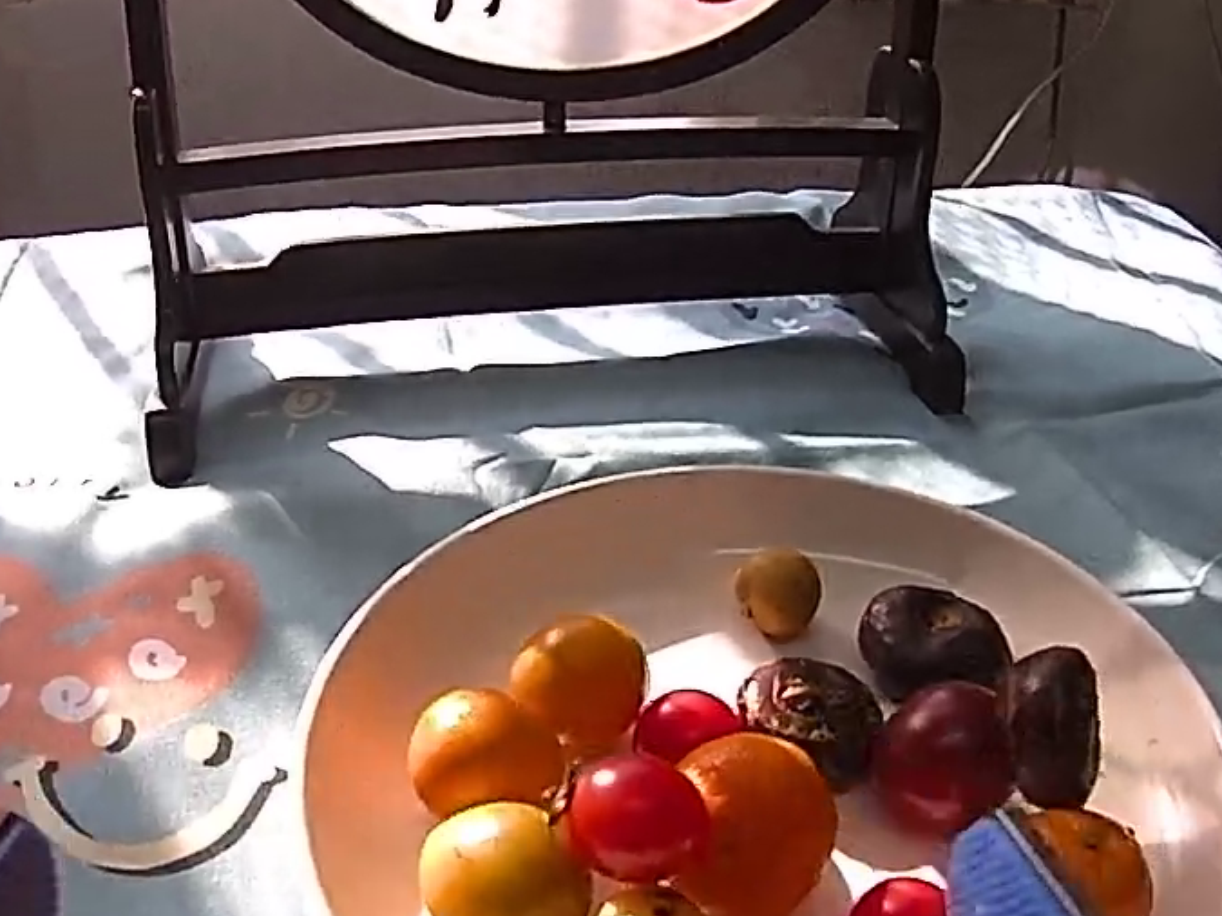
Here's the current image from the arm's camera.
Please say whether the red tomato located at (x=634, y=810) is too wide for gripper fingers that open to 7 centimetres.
No.
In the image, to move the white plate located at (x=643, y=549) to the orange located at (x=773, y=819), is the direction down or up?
Down.
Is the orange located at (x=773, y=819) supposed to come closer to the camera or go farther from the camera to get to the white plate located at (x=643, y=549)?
Farther.
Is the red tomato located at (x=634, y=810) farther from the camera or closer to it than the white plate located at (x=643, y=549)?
Closer.
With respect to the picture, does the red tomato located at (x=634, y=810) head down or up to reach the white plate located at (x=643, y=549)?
Up.
